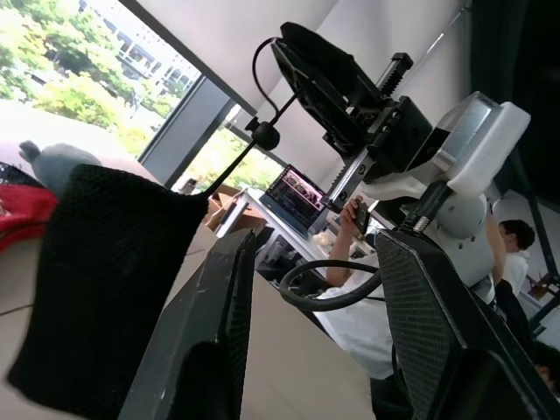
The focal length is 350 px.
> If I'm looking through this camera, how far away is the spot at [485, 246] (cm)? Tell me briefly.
About 23.4 cm from the camera.
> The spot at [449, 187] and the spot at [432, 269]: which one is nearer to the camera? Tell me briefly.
The spot at [432, 269] is closer.
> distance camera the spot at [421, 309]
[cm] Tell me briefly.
7.1 cm, roughly.
